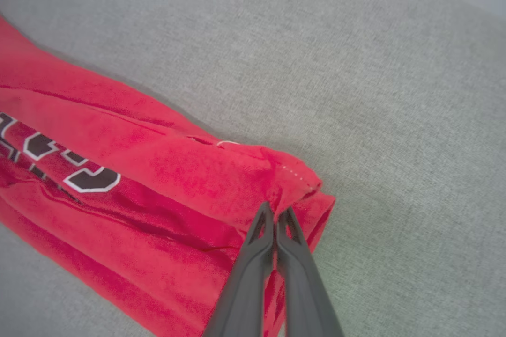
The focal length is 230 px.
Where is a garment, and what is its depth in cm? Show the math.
Pixel: (128, 187)
Edges: (70, 272), (156, 100)
Apparent size = sqrt((156 - 70)^2 + (272 - 100)^2) = 192 px
Real size: about 13.2 cm
Depth = focal length * real size / apparent size = 230 * 13.2 / 192 = 15.8 cm
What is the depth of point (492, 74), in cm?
18.4
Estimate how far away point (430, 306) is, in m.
0.148
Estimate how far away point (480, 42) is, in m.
0.193
